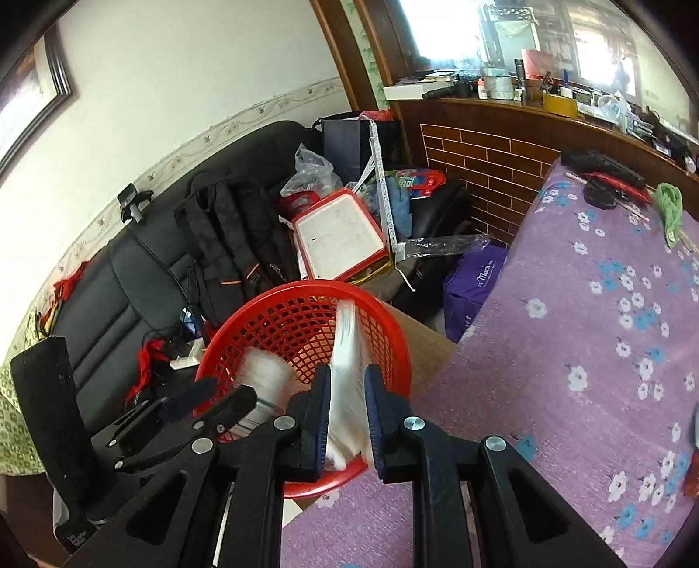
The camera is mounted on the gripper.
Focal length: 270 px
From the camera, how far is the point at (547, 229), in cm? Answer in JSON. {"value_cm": 27.3}
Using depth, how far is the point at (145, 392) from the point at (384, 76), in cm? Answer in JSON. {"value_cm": 154.7}
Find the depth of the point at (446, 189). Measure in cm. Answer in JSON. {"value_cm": 81.3}
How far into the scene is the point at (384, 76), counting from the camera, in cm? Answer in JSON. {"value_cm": 78.5}
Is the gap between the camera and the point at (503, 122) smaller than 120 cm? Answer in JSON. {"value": true}
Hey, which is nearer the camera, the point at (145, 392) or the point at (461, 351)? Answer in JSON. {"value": "point at (461, 351)"}
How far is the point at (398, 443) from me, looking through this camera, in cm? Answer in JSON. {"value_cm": 7.3}
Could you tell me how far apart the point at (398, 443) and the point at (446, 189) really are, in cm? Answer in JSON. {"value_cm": 91.7}
